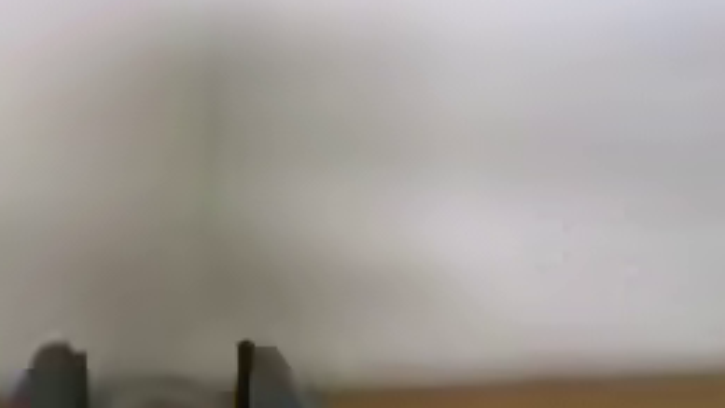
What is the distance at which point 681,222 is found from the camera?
39.9cm

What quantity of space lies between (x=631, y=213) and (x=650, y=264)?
40 millimetres

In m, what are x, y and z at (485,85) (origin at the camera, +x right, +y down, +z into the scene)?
(0.040, -0.041, 0.321)

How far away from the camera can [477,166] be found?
35.3cm

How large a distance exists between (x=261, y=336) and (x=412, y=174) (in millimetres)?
120

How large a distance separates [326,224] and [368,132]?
0.173 feet

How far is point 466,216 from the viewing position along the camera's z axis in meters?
0.376

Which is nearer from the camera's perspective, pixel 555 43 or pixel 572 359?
pixel 555 43

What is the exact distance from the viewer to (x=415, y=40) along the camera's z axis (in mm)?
300

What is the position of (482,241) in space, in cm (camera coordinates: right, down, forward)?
(4.6, 1.4, 39.1)

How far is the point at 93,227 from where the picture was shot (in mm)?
346

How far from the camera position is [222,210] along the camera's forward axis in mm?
351

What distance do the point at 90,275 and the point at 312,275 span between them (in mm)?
92

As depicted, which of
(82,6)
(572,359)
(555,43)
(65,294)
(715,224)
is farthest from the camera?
(572,359)

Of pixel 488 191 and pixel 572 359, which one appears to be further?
pixel 572 359

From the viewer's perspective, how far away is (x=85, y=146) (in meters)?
0.312

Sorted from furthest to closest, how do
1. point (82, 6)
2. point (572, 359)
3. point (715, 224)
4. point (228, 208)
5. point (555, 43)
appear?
point (572, 359) > point (715, 224) > point (228, 208) > point (555, 43) > point (82, 6)

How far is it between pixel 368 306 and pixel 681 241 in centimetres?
12.9

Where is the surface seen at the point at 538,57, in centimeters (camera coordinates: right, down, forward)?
(5.6, -4.9, 31.5)

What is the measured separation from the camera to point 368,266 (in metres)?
0.393

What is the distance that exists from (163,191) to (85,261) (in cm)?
5.4

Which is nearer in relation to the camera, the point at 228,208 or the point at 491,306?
the point at 228,208

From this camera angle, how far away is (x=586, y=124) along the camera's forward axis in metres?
0.344
